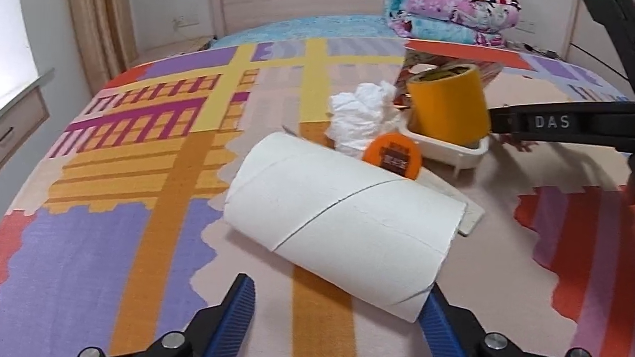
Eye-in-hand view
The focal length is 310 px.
<question>Getting the white paper roll located at (347, 231) to the yellow tape roll located at (447, 106) means moving it which way on screen, right or left?</question>
<answer>Right</answer>
<question>Would the robot find the white paper roll located at (347, 231) too wide for its fingers, which open to 10 cm? (Y/N)</question>
<answer>N</answer>
<question>Horizontally in the photo, is the path from the white tray located at (452, 149) to the white paper roll located at (347, 231) to the right or to the left?</question>
<answer>Left</answer>
<question>Please state whether the white tray located at (452, 149) is down or up from the white paper roll located at (347, 231) in the image frame.</question>
<answer>Up</answer>
<question>Which vertical direction in the frame gets the yellow tape roll located at (447, 106) over to the white paper roll located at (347, 231)?</question>
<answer>Down</answer>
